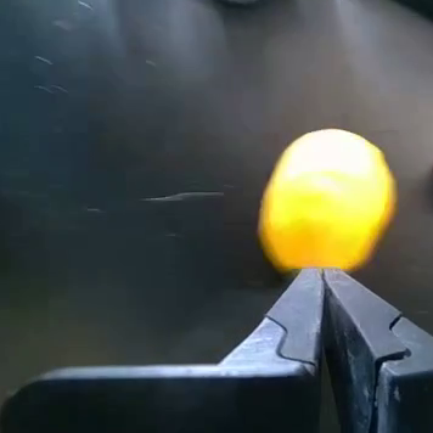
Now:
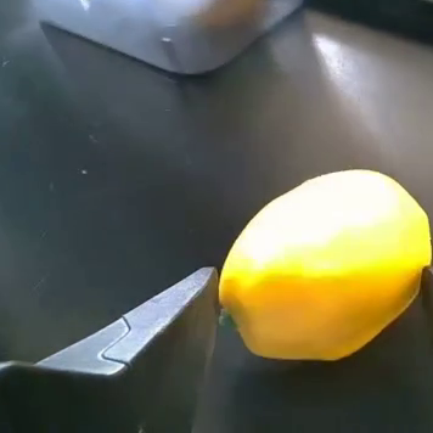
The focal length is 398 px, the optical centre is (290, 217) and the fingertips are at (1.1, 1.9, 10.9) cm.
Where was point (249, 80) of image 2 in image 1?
[279, 17]
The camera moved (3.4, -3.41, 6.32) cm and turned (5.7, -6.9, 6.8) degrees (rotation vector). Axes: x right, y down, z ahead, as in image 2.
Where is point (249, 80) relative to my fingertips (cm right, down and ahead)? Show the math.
In image 1: (279, 17)
Lens distortion: small
With the camera's turn undone = (279, 17) rotated by (-5.7, 6.9, -6.8) degrees = (306, 64)
Parallax in x = 306 - 249 = 57 px
Pixels from centre = 306 - 290 = 16 px
Depth = (focal length · move right - pixels from centre · move ahead) / parallax = (398 · 3.4 - 16 · 6.32) / 57 = (1353.2 - 101.12) / 57 = 1252.08 / 57 = 22.0 cm
Right of the camera = (x - centre x) · depth / focal length = (249 - 290) · 22.0 / 398 = -2.3 cm
Down from the camera = (y - centre y) · depth / focal length = (80 - 217) · 22.0 / 398 = -7.6 cm
From the fingertips = (right, down, depth) - fingertips = (-2.3, -7.6, 22.0) - (1.1, 1.9, 10.9) = (-3.4, -9.5, 11.1) cm
Would the fingertips close on that exact spot? no
